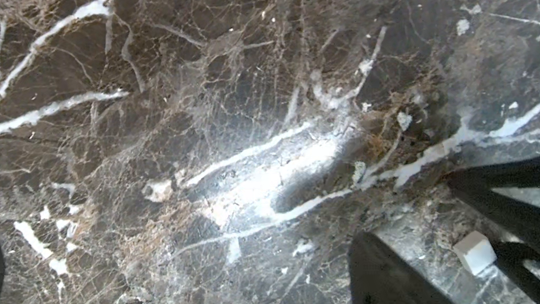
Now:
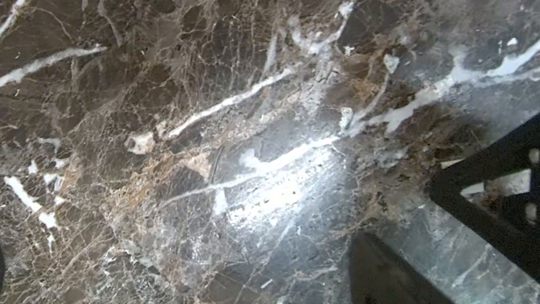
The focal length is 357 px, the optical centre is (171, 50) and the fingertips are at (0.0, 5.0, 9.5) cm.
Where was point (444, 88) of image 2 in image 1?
[450, 146]
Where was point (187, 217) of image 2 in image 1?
[201, 265]
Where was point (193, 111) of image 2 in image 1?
[213, 161]
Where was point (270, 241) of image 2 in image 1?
[279, 289]
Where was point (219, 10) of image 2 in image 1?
[244, 61]
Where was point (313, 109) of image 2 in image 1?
[329, 162]
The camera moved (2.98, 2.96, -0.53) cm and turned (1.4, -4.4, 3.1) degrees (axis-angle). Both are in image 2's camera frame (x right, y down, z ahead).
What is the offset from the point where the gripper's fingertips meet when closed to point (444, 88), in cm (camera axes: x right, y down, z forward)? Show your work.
Same point in image 1: (450, 146)
Lens distortion: small
With the camera's turn undone = (450, 146) rotated by (-1.4, 4.4, -3.1) degrees = (505, 145)
Parallax in x = 505 − 444 = 61 px
Pixels from centre = 505 − 171 = 334 px
Depth = (focal length × move right − pixels from centre × move ahead) / parallax = (357 × 2.98 − 334 × (-0.53)) / 61 = (1063.86 − (-177.02)) / 61 = 1240.88 / 61 = 20.3 cm
Right of the camera ≈ 15.5 cm
Down from the camera ≈ 2.0 cm
From the fingertips = (right, down, depth) − fingertips = (15.5, 2.0, 20.3) − (0.0, 5.0, 9.5) = (15.5, -3.0, 10.8) cm
Between the fingers? no
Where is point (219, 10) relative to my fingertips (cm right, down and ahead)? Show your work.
Same point in image 1: (244, 61)
Lens distortion: small
With the camera's turn undone = (244, 61) rotated by (-1.4, 4.4, -3.1) degrees = (274, 65)
Parallax in x = 274 − 219 = 55 px
Pixels from centre = 274 − 171 = 103 px
Depth = (focal length × move right − pixels from centre × move ahead) / parallax = (357 × 2.98 − 103 × (-0.53)) / 55 = (1063.86 − (-54.59)) / 55 = 1118.45 / 55 = 20.3 cm
Right of the camera ≈ 2.7 cm
Down from the camera ≈ -2.1 cm
From the fingertips = (right, down, depth) − fingertips = (2.7, -2.1, 20.3) − (0.0, 5.0, 9.5) = (2.7, -7.1, 10.8) cm
Between the fingers? no
